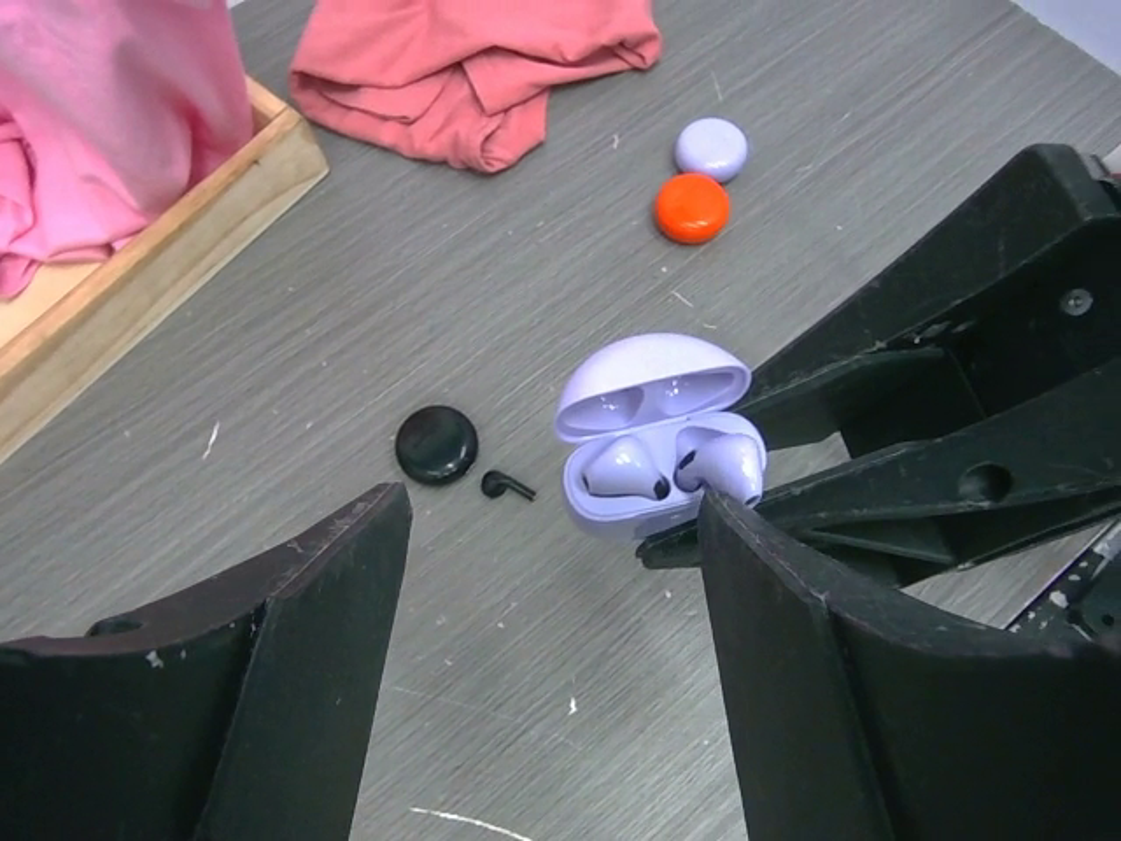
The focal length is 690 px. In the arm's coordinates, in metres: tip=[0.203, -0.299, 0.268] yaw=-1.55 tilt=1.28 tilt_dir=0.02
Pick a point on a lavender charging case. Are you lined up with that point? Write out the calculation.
Lavender charging case: pixel (648, 386)
Spot straight below the gripper: (561, 630)
Gap right in the picture ~ 0.022 m
Gap up in the picture ~ 0.025 m
Picture right, in the arm's axes = (cos(yaw), sin(yaw)) = (cos(-1.55), sin(-1.55)) = (0.021, -1.000)
Picture up, in the arm's axes = (-sin(yaw), cos(yaw)) = (1.000, 0.021)
Move = gap right * picture right + gap up * picture up = 0.022 * (0.021, -1.000) + 0.025 * (1.000, 0.021) = (0.025, -0.021) m
Target = tip + move = (0.203, -0.299) + (0.025, -0.021) = (0.228, -0.320) m
Distance to move = sqrt(0.025**2 + (-0.021)**2) = 0.033 m
Lined up (within 0.02 m)? 0.033 >= 0.02, so no
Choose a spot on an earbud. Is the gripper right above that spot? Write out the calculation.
Earbud: pixel (624, 472)
Spot straight below the gripper: (561, 630)
Gap right in the picture ~ 0.016 m
Gap up in the picture ~ 0.008 m
Picture right, in the arm's axes = (cos(yaw), sin(yaw)) = (cos(-1.55), sin(-1.55)) = (0.021, -1.000)
Picture up, in the arm's axes = (-sin(yaw), cos(yaw)) = (1.000, 0.021)
Move = gap right * picture right + gap up * picture up = 0.016 * (0.021, -1.000) + 0.008 * (1.000, 0.021) = (0.008, -0.016) m
Target = tip + move = (0.203, -0.299) + (0.008, -0.016) = (0.211, -0.315) m
Distance to move = sqrt(0.008**2 + (-0.016)**2) = 0.018 m
Lined up (within 0.02 m)? 0.018 < 0.02, so yes
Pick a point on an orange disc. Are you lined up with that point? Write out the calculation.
Orange disc: pixel (690, 205)
Spot straight below the gripper: (561, 630)
Gap right in the picture ~ 0.085 m
Gap up in the picture ~ 0.264 m
Picture right, in the arm's axes = (cos(yaw), sin(yaw)) = (cos(-1.55), sin(-1.55)) = (0.021, -1.000)
Picture up, in the arm's axes = (-sin(yaw), cos(yaw)) = (1.000, 0.021)
Move = gap right * picture right + gap up * picture up = 0.085 * (0.021, -1.000) + 0.264 * (1.000, 0.021) = (0.266, -0.079) m
Target = tip + move = (0.203, -0.299) + (0.266, -0.079) = (0.469, -0.378) m
Distance to move = sqrt(0.266**2 + (-0.079)**2) = 0.277 m
Lined up (within 0.02 m)? 0.277 >= 0.02, so no
